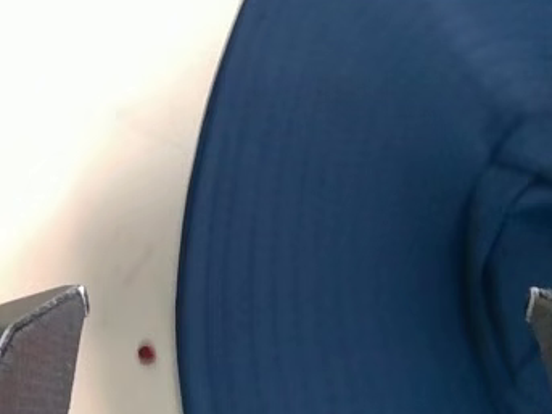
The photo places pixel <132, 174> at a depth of 0.172m.
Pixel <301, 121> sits 0.176m from the camera.
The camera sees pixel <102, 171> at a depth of 0.170m.
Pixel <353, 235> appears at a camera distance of 0.177m.
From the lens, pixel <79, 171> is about 0.167m away.
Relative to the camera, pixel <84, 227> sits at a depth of 0.161m.
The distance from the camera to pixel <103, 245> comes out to 0.160m.
